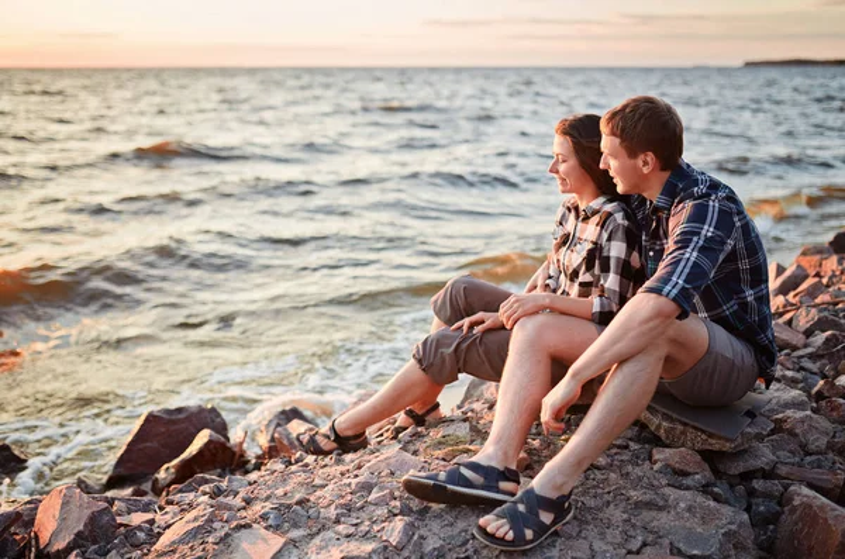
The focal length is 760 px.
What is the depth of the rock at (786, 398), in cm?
386.7
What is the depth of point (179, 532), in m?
3.105
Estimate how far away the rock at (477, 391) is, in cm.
505.3
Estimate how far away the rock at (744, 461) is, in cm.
333.4
